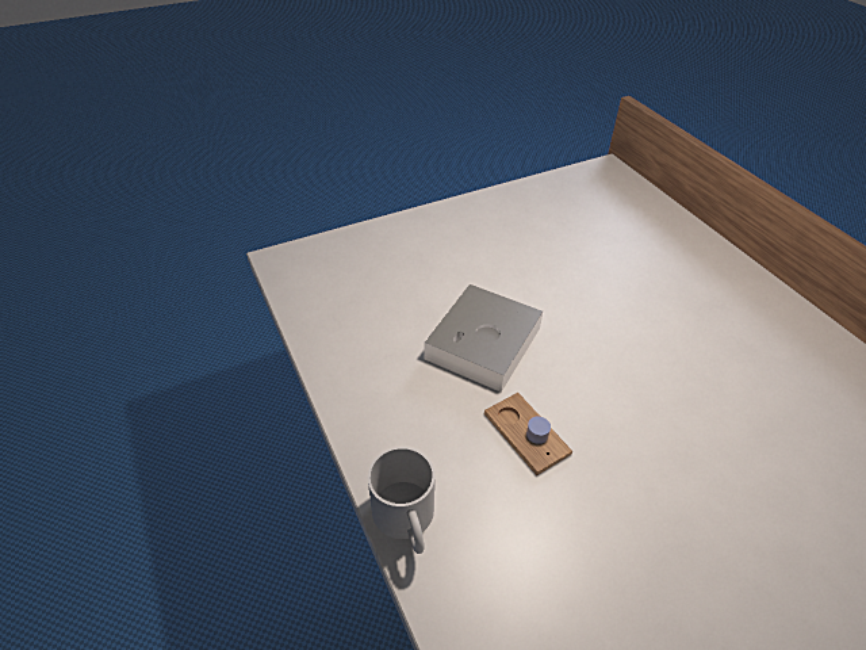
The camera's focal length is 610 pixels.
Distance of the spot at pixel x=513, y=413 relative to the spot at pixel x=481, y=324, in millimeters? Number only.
145
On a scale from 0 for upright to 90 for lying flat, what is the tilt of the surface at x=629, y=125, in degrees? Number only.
0
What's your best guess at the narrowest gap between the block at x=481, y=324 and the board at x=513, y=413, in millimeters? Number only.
17
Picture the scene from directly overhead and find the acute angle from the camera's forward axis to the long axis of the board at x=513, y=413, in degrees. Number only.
33
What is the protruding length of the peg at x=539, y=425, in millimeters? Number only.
19
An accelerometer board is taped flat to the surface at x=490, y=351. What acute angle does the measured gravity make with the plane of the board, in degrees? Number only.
90
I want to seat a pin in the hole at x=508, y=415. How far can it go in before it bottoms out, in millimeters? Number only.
7
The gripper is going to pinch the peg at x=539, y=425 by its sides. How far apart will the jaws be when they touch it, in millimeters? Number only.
29
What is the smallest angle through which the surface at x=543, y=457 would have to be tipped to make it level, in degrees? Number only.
1
